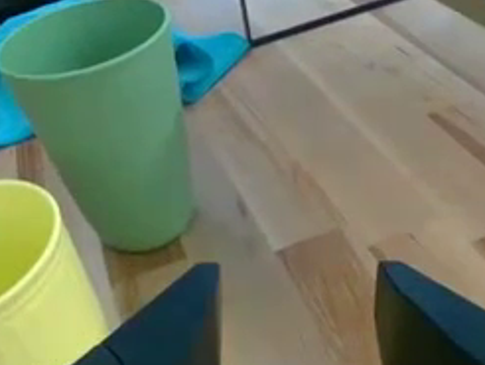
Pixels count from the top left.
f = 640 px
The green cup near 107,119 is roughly 0.074 m across.
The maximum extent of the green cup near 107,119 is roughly 0.136 m.
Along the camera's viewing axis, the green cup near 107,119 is 0.295 m out.
